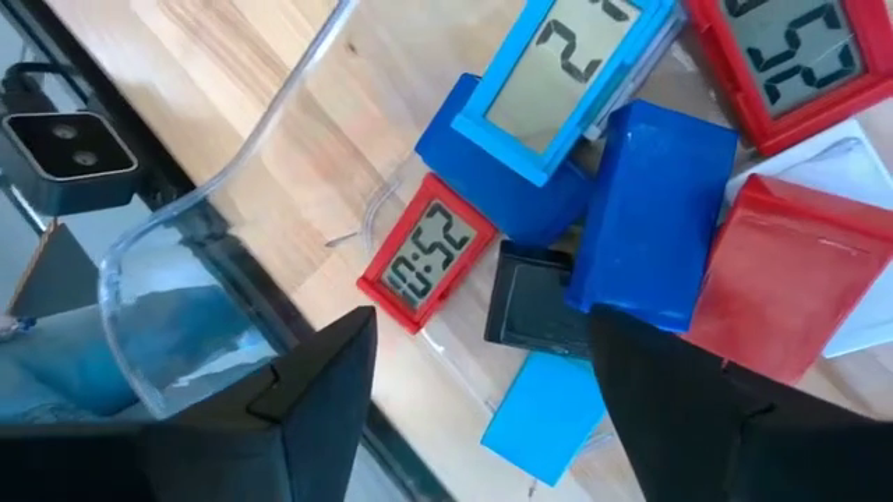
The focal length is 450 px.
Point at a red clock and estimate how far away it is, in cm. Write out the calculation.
Location: (438, 239)
Endpoints: (392, 231), (460, 281)
Size in the image = √((460 − 392)² + (281 − 231)²) = 84 px
Real size ≈ 3.5 cm
Depth = focal length × real size / size in the image = 450 × 3.5 / 84 = 18.8 cm
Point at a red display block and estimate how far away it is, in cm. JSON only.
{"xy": [804, 243], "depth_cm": 11.5}
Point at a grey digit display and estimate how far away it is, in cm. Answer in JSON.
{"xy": [796, 36], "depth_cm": 11.4}
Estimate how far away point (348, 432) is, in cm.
8.4
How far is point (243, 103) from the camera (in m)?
0.223
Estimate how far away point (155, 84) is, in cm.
24.3
